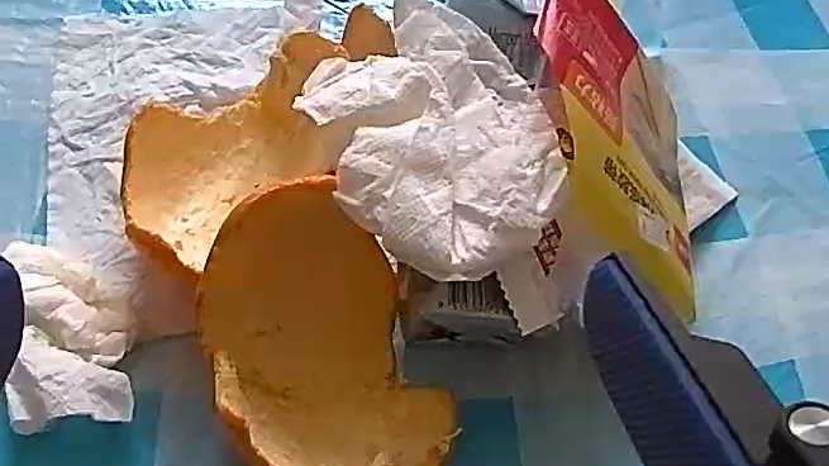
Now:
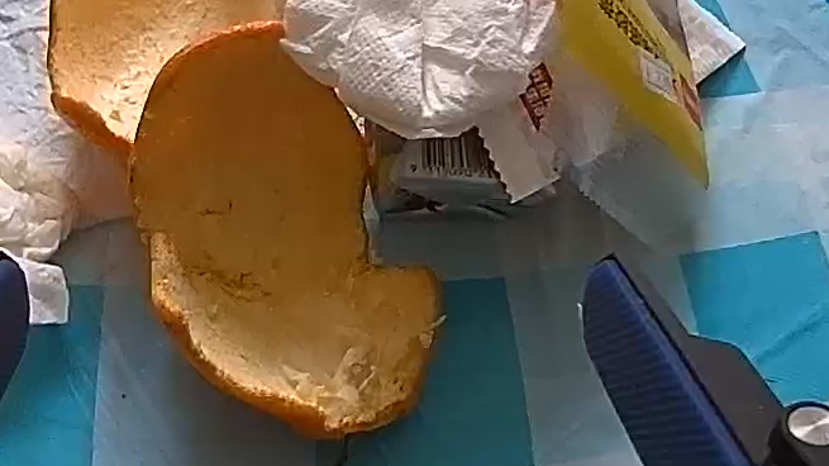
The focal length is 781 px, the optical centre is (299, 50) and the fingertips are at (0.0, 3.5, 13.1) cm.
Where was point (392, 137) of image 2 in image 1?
[422, 278]
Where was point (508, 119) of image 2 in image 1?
[522, 266]
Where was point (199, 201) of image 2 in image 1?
[251, 324]
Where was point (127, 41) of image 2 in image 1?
[187, 178]
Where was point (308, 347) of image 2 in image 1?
[341, 451]
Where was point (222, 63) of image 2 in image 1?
[282, 211]
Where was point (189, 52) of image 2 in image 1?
[255, 200]
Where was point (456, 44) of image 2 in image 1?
[481, 203]
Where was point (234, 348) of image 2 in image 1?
[280, 449]
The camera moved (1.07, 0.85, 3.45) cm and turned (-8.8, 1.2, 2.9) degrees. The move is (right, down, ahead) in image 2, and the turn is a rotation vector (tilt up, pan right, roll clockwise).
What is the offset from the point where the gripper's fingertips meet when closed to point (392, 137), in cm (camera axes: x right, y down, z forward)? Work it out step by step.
Match in image 1: (422, 278)
Lens distortion: too large to triangulate
Depth ≈ 18.9 cm
Right of the camera = (x - centre x) × depth / focal length = (392 - 299) × 18.9 / 781 = 2.3 cm
Down from the camera = (y - centre y) × depth / focal length = (137 - 50) × 18.9 / 781 = 2.1 cm
Offset = (right, down, depth) - fingertips = (2.3, 2.1, 18.9) - (0.0, 3.5, 13.1) = (2.3, -1.4, 5.8) cm
If I closed now, would that point be between the fingertips? no
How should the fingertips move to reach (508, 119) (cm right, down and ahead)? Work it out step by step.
Match in image 1: (522, 266)
Lens distortion: too large to triangulate
Depth ≈ 18.2 cm
Right of the camera ≈ 5.0 cm
Down from the camera ≈ 1.7 cm
Offset = (right, down, depth) - fingertips = (5.0, 1.7, 18.2) - (0.0, 3.5, 13.1) = (5.0, -1.8, 5.1) cm
If I closed now, would that point be between the fingertips? no
